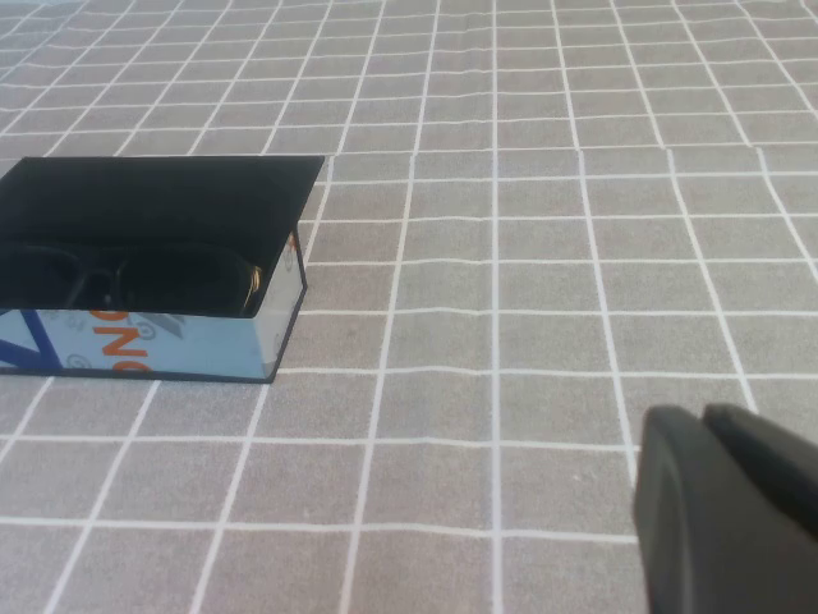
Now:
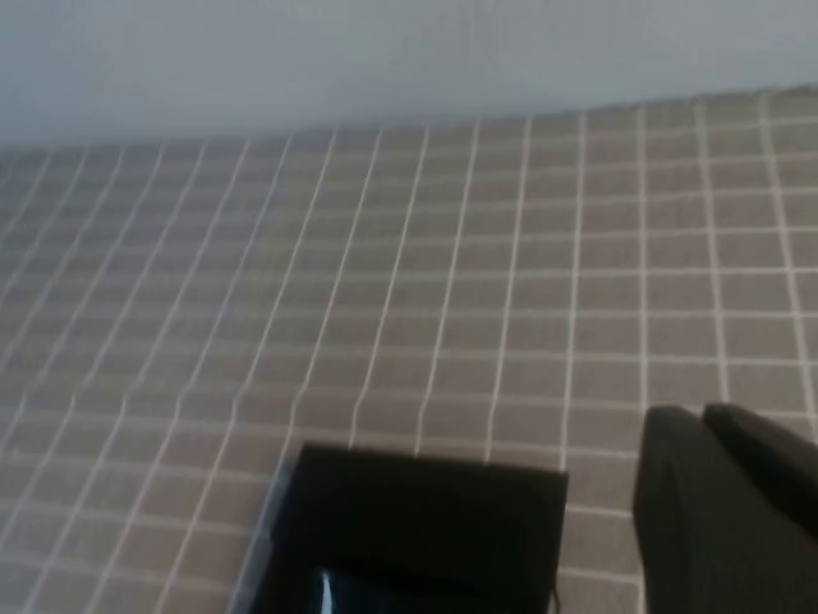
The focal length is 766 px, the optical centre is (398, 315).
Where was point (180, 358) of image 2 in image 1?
out of view
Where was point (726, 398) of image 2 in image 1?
[510, 137]
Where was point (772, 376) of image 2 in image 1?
[553, 124]
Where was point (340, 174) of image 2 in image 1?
[138, 23]
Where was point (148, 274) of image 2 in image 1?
out of view
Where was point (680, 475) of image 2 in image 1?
on the gripper
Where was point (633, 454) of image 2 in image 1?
[417, 172]
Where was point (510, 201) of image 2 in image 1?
[312, 37]
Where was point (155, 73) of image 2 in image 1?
out of view
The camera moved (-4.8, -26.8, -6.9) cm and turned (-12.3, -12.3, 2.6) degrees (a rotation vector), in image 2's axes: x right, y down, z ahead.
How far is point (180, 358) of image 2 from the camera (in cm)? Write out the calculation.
In image 1: out of view, so can't triangulate
Depth ≈ 62.5 cm
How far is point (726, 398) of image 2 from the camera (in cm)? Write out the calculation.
In image 1: (510, 137)
Lens distortion: small
Without the rotation = (510, 137) rotated by (12.3, 12.3, -2.6) degrees = (690, -76)
Shift in y = -76 - 398 = -474 px
Pixels from centre = -76 - 315 = -391 px
Depth = (focal length · move down - pixels from centre · move ahead) / shift = (766 · (-26.8) - (-391) · (-6.9)) / (-474) = (-20528.8 - 2697.9) / (-474) = -23226.7 / (-474) = 49.0 cm
